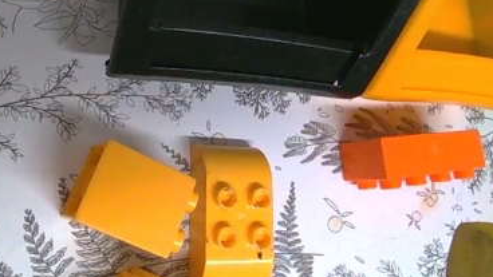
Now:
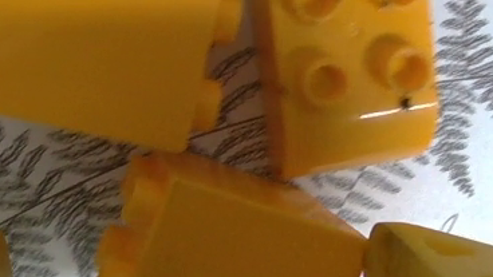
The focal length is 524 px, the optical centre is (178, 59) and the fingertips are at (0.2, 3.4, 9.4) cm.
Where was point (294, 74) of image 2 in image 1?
[213, 234]
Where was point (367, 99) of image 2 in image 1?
[244, 251]
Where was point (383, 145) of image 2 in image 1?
out of view
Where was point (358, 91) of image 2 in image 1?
[240, 246]
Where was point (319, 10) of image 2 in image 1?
[228, 204]
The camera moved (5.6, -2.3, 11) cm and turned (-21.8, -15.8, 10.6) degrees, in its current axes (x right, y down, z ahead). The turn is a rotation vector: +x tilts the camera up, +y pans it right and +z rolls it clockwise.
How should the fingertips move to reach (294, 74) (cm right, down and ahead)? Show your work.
In image 1: (213, 234)
Lens distortion: small
Corrected for the turn = (213, 234) rotated by (21.8, 15.8, -10.6) degrees = (374, 9)
Parallax in x = 374 - 294 = 80 px
Pixels from centre = 374 - 178 = 196 px
Depth = (focal length · move right - pixels from centre · move ahead) / parallax = (524 · 5.6 - 196 · 11) / 80 = (2934.4 - 2156) / 80 = 778.4 / 80 = 9.7 cm
Right of the camera = (x - centre x) · depth / focal length = (294 - 178) · 9.7 / 524 = 2.1 cm
Down from the camera = (y - centre y) · depth / focal length = (74 - 59) · 9.7 / 524 = 0.3 cm
Offset = (right, down, depth) - fingertips = (2.1, 0.3, 9.7) - (0.2, 3.4, 9.4) = (1.9, -3.1, 0.3) cm
Would the fingertips close on that exact spot? no
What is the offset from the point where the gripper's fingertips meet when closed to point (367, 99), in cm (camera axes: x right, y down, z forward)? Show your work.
In image 1: (244, 251)
Lens distortion: small
Corrected for the turn = (244, 251) rotated by (21.8, 15.8, -10.6) degrees = (410, 21)
Parallax in y = 21 - 99 = -78 px
Pixels from centre = 21 - 59 = -38 px
Depth = (focal length · move down - pixels from centre · move ahead) / parallax = (524 · (-2.3) - (-38) · 11) / (-78) = (-1205.2 - (-418)) / (-78) = -787.2 / (-78) = 10.1 cm
Right of the camera = (x - centre x) · depth / focal length = (367 - 178) · 10.1 / 524 = 3.6 cm
Down from the camera = (y - centre y) · depth / focal length = (99 - 59) · 10.1 / 524 = 0.8 cm
Offset = (right, down, depth) - fingertips = (3.6, 0.8, 10.1) - (0.2, 3.4, 9.4) = (3.4, -2.6, 0.7) cm
Would the fingertips close on that exact spot? no
